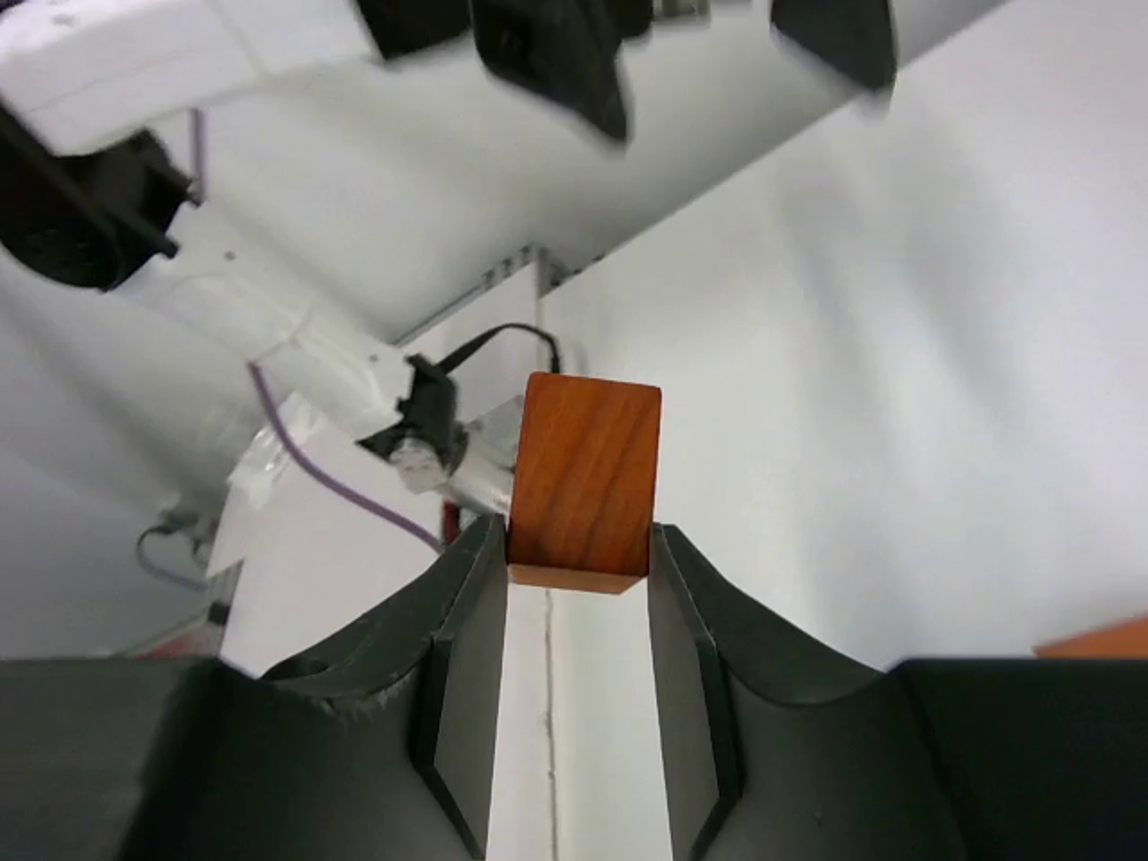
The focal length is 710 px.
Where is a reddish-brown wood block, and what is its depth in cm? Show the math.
Position in the image: (587, 447)
Endpoints: (515, 477), (653, 490)
Span in the image = sqrt((653 - 515)^2 + (490 - 477)^2) = 139 px
Real span: about 2.9 cm
Distance = focal length * real span / span in the image = 710 * 2.9 / 139 = 14.8 cm
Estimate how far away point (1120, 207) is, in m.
0.438
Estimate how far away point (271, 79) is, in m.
0.327
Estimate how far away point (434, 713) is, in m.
0.075
